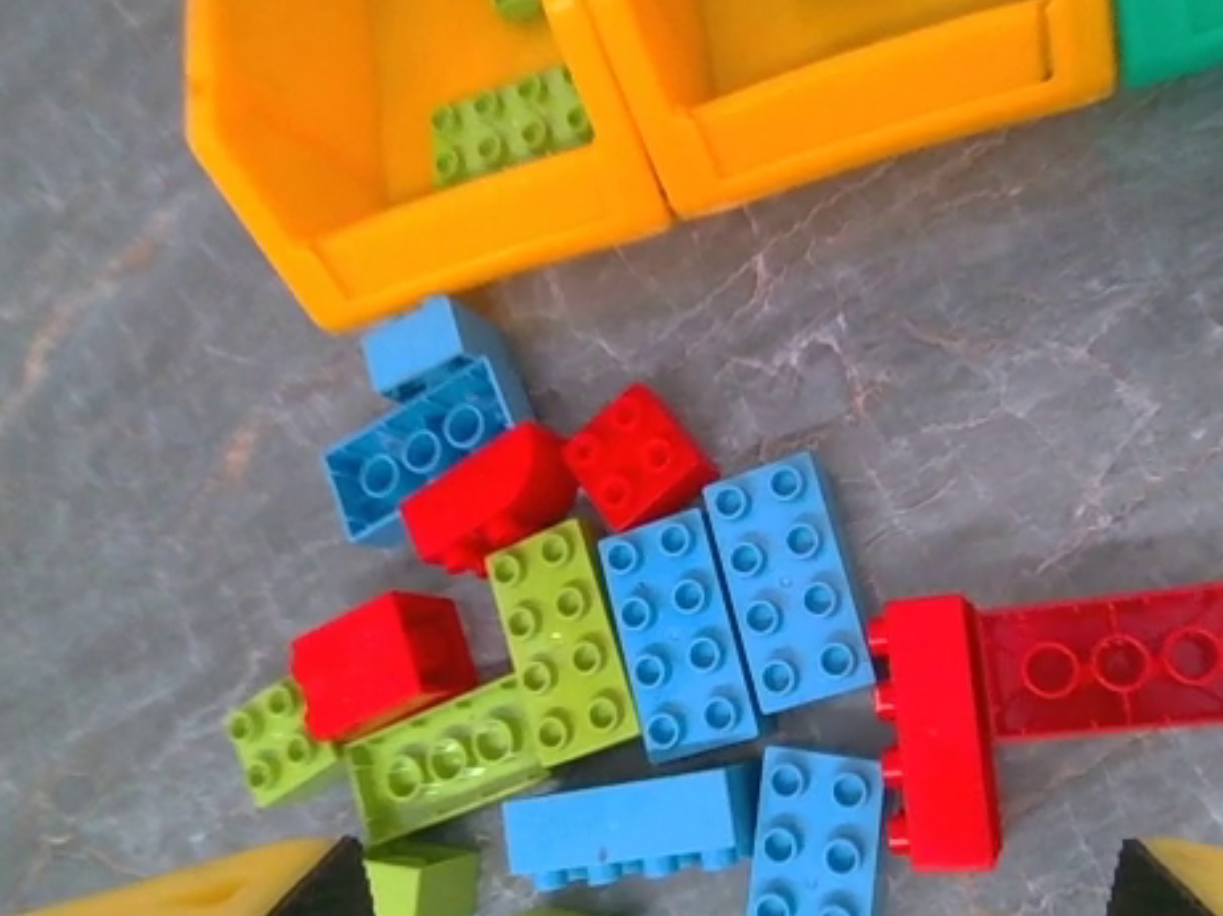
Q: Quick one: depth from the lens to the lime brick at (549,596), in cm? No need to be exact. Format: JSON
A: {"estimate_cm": 29}
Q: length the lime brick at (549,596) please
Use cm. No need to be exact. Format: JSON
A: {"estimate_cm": 6}
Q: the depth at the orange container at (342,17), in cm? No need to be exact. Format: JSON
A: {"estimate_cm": 35}
